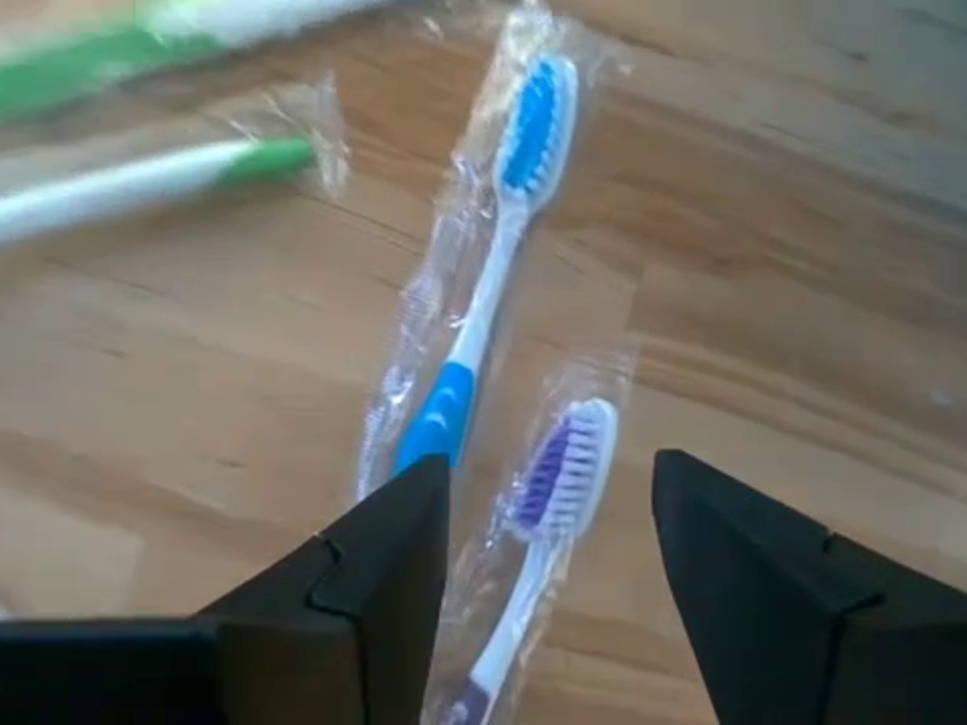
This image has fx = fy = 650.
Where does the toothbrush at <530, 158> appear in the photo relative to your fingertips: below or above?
above

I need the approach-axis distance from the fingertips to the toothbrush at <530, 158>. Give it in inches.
1.6

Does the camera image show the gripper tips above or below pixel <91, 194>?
below

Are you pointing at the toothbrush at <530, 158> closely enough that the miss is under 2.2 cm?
no

